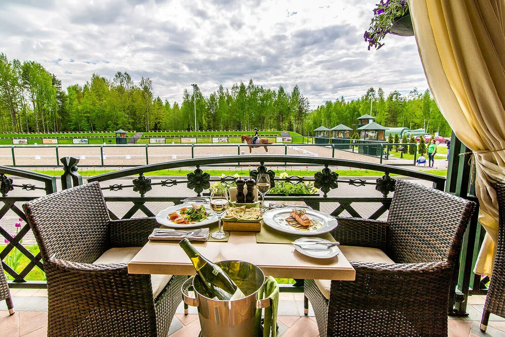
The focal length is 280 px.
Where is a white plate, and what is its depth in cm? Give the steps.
Position in the image: (283, 226)
Edge pixels: (263, 218), (337, 224)
Size in pixels = √((337 - 263)² + (224 - 218)²) = 74 px
Physical size ≈ 35.3 cm
Distance = focal length × physical size / size in pixels = 280 × 35.3 / 74 = 133.6 cm
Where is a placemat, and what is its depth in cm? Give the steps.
Position in the image: (282, 236)
Edge pixels: (256, 235), (335, 240)
Size in pixels = √((335 - 256)² + (240 - 235)²) = 79 px
Physical size ≈ 33.8 cm
Distance = focal length × physical size / size in pixels = 280 × 33.8 / 79 = 119.8 cm
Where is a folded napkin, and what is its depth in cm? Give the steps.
Position in the image: (179, 236)
Edge pixels: (149, 235), (208, 235)
Size in pixels = 208 - 149 = 59 px
Physical size ≈ 24.3 cm
Distance = focal length × physical size / size in pixels = 280 × 24.3 / 59 = 115.3 cm
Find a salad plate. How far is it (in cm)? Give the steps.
Position in the image: (187, 216)
Edge pixels: (155, 217), (217, 215)
Size in pixels = √((217 - 155)² + (217 - 215)²) = 62 px
Physical size ≈ 30.1 cm
Distance = focal length × physical size / size in pixels = 280 × 30.1 / 62 = 135.9 cm
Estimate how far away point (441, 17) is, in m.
1.506
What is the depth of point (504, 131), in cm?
147.6
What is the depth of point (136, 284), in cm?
111.8
